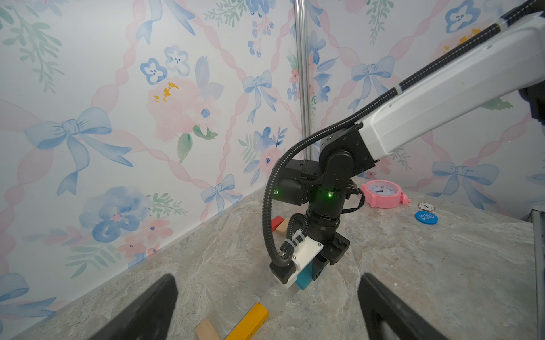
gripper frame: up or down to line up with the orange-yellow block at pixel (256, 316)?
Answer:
Down.
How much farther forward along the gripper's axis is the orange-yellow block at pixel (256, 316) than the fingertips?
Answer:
~148 mm.
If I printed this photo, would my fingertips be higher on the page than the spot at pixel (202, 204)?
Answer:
No.
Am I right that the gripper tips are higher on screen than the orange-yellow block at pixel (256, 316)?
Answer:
Yes.
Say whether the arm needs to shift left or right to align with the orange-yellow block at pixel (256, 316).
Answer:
Left.
